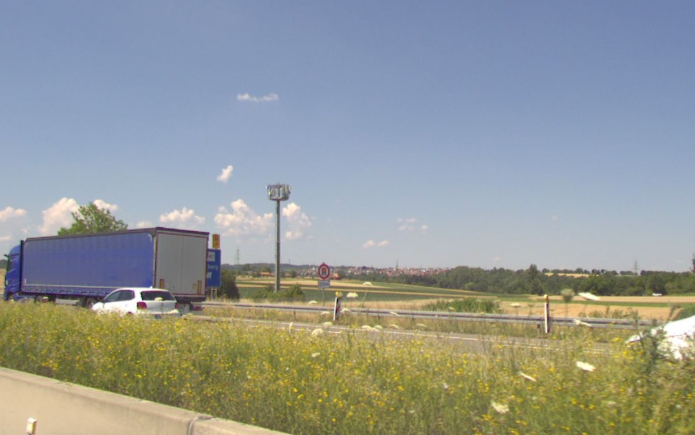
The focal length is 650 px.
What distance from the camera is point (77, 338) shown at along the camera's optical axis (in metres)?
6.47

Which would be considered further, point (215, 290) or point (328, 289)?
point (328, 289)

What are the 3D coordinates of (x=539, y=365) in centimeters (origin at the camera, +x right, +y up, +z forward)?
(398, -298, 1302)

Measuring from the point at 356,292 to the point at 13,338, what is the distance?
14.3 feet

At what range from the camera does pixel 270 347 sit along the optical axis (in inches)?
654

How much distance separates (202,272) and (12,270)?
1606 centimetres

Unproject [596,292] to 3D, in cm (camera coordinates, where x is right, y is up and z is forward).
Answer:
(85, -25, 215)

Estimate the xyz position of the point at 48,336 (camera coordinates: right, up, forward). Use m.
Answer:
(-2.87, -1.12, 6.26)

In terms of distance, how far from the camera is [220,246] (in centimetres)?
2796

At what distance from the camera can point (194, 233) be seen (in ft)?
87.8

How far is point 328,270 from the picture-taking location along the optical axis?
103 ft

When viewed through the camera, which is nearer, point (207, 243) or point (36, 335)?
point (36, 335)

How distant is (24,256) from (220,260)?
1444 centimetres

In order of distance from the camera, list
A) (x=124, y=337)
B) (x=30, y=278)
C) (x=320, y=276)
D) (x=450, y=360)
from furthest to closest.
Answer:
(x=30, y=278), (x=320, y=276), (x=450, y=360), (x=124, y=337)

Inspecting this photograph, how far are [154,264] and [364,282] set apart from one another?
2337 cm

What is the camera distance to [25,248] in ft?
118

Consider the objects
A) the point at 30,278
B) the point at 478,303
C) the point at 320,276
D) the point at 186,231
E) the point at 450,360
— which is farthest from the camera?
the point at 30,278

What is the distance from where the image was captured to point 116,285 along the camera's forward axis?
2863 cm

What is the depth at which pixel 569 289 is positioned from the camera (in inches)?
91.0

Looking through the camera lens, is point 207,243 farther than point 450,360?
Yes

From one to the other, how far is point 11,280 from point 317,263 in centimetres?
1837

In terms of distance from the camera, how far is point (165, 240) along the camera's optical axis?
26.3 metres

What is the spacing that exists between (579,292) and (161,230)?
1000 inches
